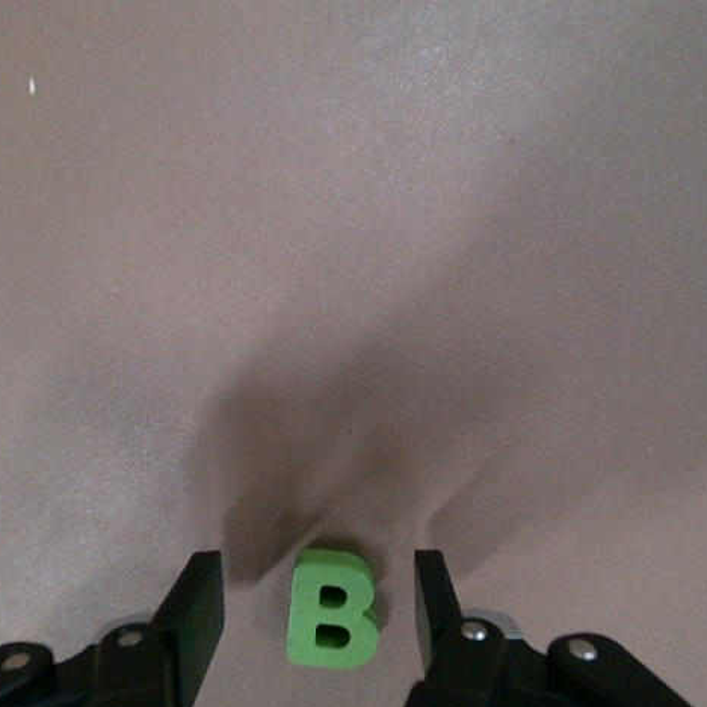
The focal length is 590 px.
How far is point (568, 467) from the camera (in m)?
0.159
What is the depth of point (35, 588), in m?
0.167
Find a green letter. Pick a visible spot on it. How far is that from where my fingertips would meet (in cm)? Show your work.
Where the fingertips would meet: at (316, 577), depth ~ 16.4 cm
Green letter: at (333, 633), depth ~ 16.5 cm
Forward = object depth - fingertip depth = 16.5 - 16.4 = 0.1 cm
Right of the fingertips ~ 0.5 cm
Down from the fingertips ~ 1.6 cm
Total distance = sqrt(forward**2 + right**2 + down**2) = sqrt(0.1**2 + 0.5**2 + 1.6**2) = 1.7 cm
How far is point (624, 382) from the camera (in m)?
0.155
